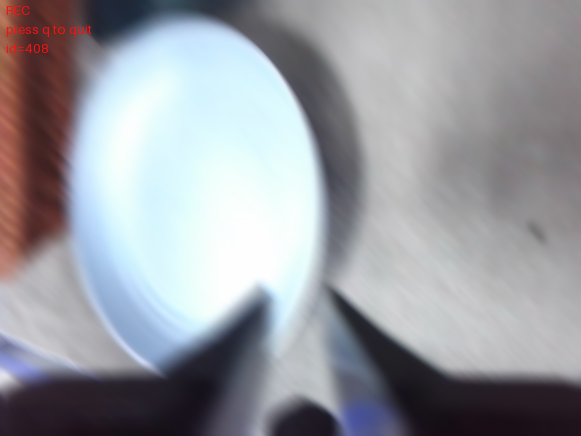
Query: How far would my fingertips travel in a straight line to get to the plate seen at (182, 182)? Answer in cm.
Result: 16.2 centimeters.
